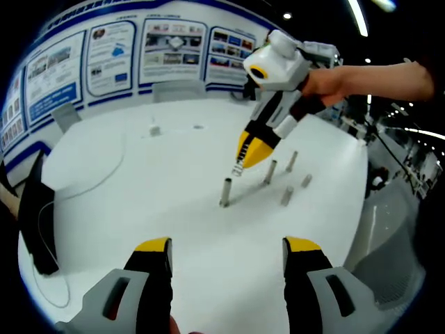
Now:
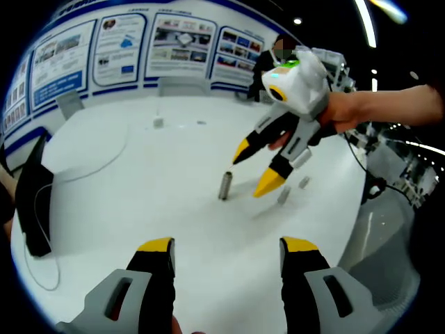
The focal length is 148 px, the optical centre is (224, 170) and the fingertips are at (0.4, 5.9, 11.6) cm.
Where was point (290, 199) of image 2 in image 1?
[294, 200]
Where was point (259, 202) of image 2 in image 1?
[262, 205]
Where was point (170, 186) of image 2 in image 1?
[171, 196]
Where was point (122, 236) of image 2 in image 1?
[126, 248]
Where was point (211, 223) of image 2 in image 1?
[213, 229]
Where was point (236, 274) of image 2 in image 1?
[239, 277]
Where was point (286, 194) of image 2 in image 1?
[288, 194]
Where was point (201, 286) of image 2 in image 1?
[206, 290]
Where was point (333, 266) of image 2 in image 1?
[335, 265]
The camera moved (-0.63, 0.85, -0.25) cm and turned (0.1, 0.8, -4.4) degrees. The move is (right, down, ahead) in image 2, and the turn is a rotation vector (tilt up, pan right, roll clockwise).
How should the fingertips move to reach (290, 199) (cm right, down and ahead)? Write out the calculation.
Match in image 1: (294, 200)
Lens distortion: small
Without the rotation = (294, 200) rotated by (-0.1, -0.8, 4.4) degrees = (289, 205)
Parallax in y = 205 - 199 = 6 px, too small to triangulate
Depth ≈ 29.2 cm
Right of the camera ≈ 14.2 cm
Down from the camera ≈ 6.4 cm
From the fingertips = (right, down, depth) - fingertips = (14.2, 6.4, 29.2) - (0.4, 5.9, 11.6) = (13.8, 0.5, 17.6) cm
Between the fingers? no
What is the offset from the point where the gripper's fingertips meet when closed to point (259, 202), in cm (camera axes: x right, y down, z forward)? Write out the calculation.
Match in image 1: (262, 205)
Lens distortion: small
Without the rotation = (262, 205) rotated by (-0.1, -0.8, 4.4) degrees = (257, 208)
Parallax in y = 208 - 202 = 6 px, too small to triangulate
Depth ≈ 27.0 cm
Right of the camera ≈ 6.6 cm
Down from the camera ≈ 6.1 cm
From the fingertips = (right, down, depth) - fingertips = (6.6, 6.1, 27.0) - (0.4, 5.9, 11.6) = (6.2, 0.2, 15.4) cm
Between the fingers? no
